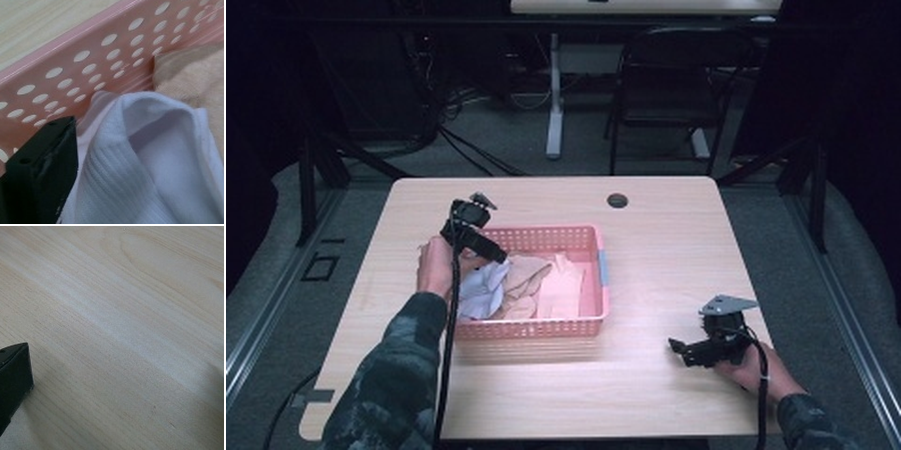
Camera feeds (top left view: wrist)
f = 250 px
[request] Of the white cloth @ 156,182 and the point at 56,146, which one is farther from the camera? Tell me briefly.
[reply] The white cloth @ 156,182.
[request] What's the length of the vector from the point at 93,21 to the white cloth @ 156,182? Tell me briefly.
[reply] Close to 3.2 inches.
[request] Taking the point at 57,175 as the reference, how far behind it is the point at 206,75 in depth? Tell me briefly.
[reply] Roughly 3.0 inches.
[request] closer one? the point at 172,37 / the point at 121,98
Tell me briefly.
[reply] The point at 121,98, I think.
[request] closest to cam between the point at 9,130 and the point at 93,21? Tell me briefly.
[reply] The point at 93,21, it seems.
